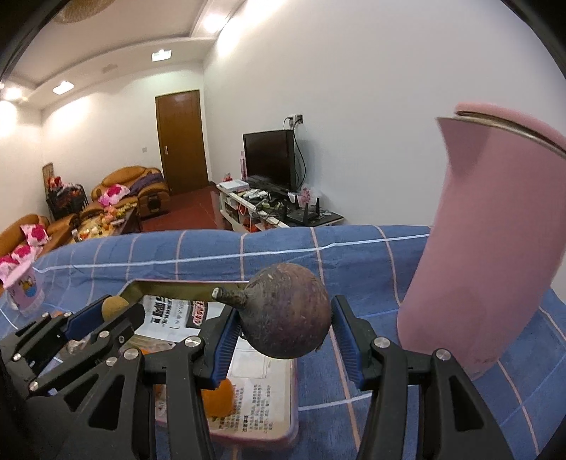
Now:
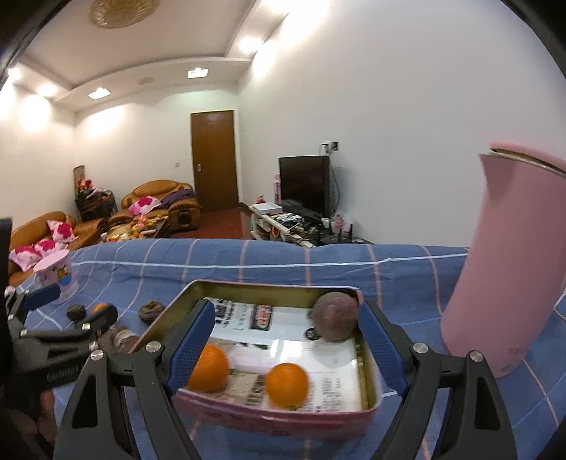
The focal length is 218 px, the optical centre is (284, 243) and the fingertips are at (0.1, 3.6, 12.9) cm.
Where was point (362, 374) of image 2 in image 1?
[294, 381]
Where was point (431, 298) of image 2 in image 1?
[386, 288]
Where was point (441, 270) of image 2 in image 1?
[398, 255]
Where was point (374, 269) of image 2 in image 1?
[317, 256]
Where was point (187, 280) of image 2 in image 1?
[129, 279]
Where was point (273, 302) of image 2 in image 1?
[207, 297]
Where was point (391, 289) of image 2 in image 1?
[336, 279]
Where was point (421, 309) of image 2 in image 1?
[374, 301]
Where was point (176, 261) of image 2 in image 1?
[120, 259]
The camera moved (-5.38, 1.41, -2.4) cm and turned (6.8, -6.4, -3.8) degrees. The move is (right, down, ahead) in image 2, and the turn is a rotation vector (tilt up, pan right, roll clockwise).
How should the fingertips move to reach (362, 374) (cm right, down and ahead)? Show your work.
Same point in image 1: (294, 381)
Lens distortion: too large to triangulate
Estimated depth ≈ 16.4 cm
Right of the camera ≈ 7.1 cm
Down from the camera ≈ 12.0 cm
Offset = (right, down, depth) - fingertips = (7.1, 12.0, 16.4) - (0.1, 3.6, 12.9) = (7.0, 8.4, 3.5) cm
Between the fingers? no
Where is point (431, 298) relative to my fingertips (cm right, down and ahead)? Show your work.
Same point in image 1: (386, 288)
Lens distortion: too large to triangulate
Estimated depth ≈ 24.0 cm
Right of the camera ≈ 19.8 cm
Down from the camera ≈ 7.5 cm
Offset = (right, down, depth) - fingertips = (19.8, 7.5, 24.0) - (0.1, 3.6, 12.9) = (19.7, 3.9, 11.1) cm
Between the fingers? no
